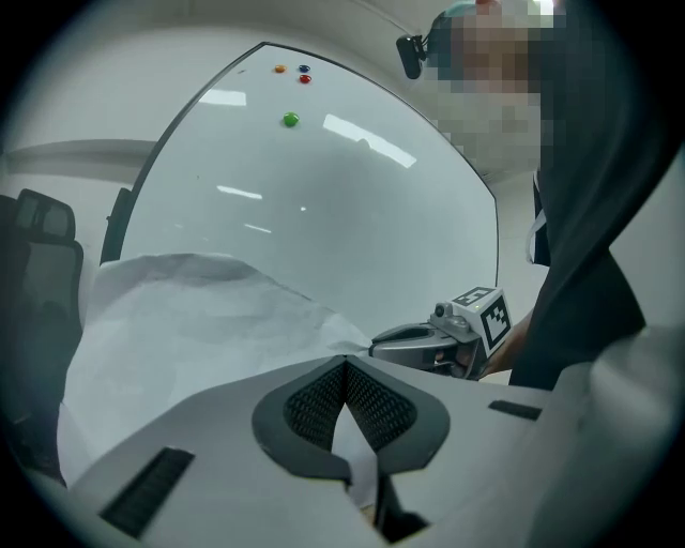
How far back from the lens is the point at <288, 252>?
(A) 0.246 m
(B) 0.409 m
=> (A) 0.246 m
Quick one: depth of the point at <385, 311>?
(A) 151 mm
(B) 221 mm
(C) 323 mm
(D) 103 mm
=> (C) 323 mm
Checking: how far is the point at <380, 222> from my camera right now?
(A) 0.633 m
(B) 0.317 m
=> (B) 0.317 m
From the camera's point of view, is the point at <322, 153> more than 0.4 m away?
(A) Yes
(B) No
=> (B) No
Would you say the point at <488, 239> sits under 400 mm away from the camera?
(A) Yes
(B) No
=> (B) No
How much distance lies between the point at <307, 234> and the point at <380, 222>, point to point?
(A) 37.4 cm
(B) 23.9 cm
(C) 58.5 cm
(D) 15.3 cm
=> (D) 15.3 cm
